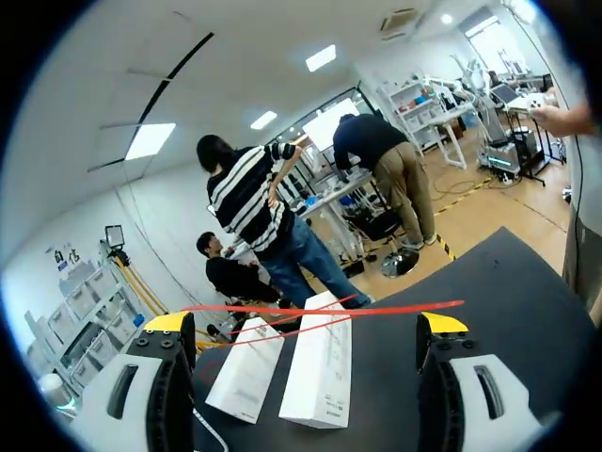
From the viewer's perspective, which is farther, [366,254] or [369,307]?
[366,254]

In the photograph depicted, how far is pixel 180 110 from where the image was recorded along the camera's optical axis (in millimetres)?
1752

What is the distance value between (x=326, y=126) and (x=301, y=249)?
1.431m

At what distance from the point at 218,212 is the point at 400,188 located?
1162 mm

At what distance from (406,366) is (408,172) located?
124.0cm

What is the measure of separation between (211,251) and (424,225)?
1851 millimetres

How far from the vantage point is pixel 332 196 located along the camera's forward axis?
1.794 meters

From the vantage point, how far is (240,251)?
2149 millimetres

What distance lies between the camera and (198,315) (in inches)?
87.03

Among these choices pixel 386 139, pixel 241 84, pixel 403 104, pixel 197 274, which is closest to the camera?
pixel 386 139

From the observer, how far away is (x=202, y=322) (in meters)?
2.214

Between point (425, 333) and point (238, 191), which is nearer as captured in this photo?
point (425, 333)

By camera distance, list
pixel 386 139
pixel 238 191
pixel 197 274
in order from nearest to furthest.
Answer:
1. pixel 238 191
2. pixel 386 139
3. pixel 197 274

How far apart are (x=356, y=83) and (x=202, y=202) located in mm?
5035

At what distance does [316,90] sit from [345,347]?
5.003m

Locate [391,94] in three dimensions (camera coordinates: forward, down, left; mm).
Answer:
(3053, -2751, -1736)

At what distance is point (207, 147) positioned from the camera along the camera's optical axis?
37.07 inches

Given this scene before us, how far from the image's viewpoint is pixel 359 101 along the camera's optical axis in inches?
175.02

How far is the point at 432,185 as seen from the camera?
2.242 metres

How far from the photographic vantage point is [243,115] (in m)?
3.156

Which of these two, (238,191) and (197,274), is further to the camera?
(197,274)

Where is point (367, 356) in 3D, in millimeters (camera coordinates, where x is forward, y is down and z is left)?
(325, 251, -122)

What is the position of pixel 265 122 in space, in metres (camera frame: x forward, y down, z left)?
(4.168, -2.561, 0.962)
